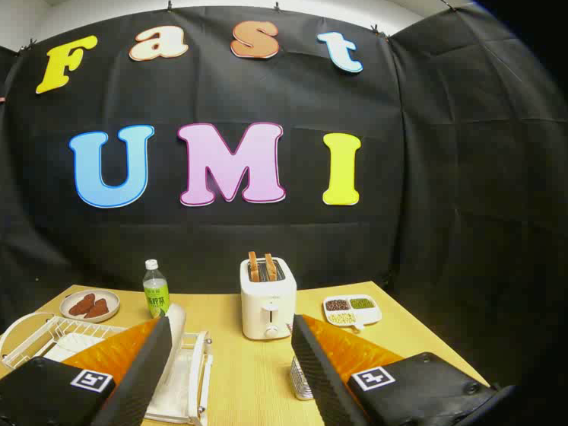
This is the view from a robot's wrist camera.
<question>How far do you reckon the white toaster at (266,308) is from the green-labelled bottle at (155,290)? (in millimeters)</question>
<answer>268 mm</answer>
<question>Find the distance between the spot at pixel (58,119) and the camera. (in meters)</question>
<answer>0.571 m</answer>
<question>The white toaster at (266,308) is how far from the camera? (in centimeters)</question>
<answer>48.2 cm</answer>
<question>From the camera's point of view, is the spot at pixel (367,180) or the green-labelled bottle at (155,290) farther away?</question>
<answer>The spot at pixel (367,180)</answer>
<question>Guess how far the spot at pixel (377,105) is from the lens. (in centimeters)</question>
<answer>91.8 cm</answer>
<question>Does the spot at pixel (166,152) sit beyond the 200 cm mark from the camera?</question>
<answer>No</answer>
